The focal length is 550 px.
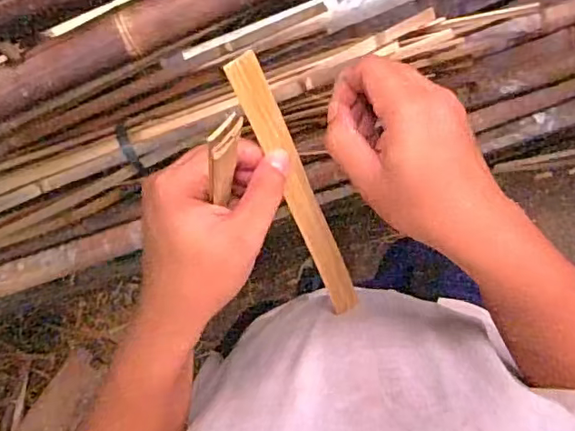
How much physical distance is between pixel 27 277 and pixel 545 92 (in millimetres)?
1121

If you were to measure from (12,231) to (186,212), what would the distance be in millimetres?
908

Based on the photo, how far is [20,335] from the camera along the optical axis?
153.9 centimetres

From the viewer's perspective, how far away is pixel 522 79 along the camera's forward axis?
3.515 ft

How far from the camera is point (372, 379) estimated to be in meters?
0.334

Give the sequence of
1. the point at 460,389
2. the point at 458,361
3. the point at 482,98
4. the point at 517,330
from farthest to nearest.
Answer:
1. the point at 482,98
2. the point at 517,330
3. the point at 458,361
4. the point at 460,389

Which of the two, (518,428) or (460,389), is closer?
(518,428)

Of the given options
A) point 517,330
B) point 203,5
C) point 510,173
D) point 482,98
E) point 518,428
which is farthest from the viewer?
point 510,173

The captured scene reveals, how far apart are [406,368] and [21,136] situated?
3.211 ft

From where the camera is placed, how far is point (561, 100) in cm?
113.3

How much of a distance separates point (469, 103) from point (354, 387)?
0.832 metres

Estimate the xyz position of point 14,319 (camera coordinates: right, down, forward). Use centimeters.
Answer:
(-74.4, 28.3, 151.2)

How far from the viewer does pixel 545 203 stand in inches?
60.67

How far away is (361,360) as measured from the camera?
1.174 feet

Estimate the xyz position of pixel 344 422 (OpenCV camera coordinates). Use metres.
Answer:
(0.031, 0.113, 0.304)

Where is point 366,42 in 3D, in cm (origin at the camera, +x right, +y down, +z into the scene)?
(13.6, -29.8, 95.3)

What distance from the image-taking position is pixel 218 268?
1.101 ft

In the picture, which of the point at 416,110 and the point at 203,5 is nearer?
the point at 416,110

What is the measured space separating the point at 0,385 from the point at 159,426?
1401 mm

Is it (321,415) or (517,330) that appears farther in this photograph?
(517,330)

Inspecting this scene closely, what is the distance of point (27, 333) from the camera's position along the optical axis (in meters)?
1.549

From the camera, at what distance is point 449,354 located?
351mm

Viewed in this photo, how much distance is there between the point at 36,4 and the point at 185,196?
151 millimetres
